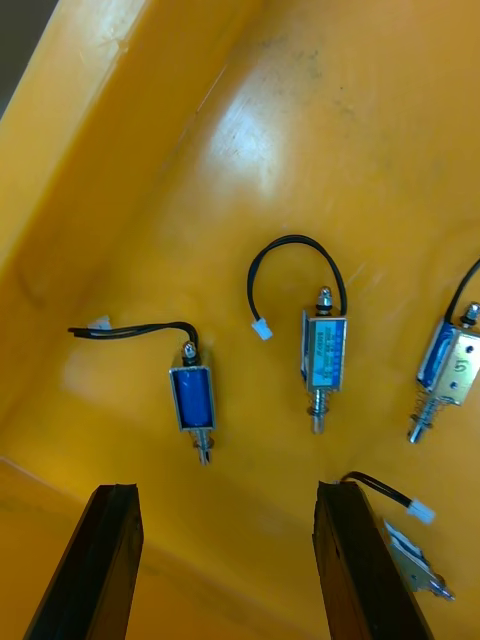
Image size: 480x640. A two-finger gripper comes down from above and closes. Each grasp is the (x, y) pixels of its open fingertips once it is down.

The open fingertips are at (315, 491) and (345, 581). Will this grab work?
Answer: No

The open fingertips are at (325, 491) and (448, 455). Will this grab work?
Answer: Yes

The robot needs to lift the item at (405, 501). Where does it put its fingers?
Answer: [[371, 443], [391, 501]]

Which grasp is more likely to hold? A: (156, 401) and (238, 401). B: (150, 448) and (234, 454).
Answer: A

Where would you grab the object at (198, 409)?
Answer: [[154, 405], [244, 400]]

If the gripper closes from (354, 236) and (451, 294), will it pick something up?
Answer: No

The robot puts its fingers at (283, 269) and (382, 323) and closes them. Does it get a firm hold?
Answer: Yes

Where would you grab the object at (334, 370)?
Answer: [[275, 361], [364, 358]]

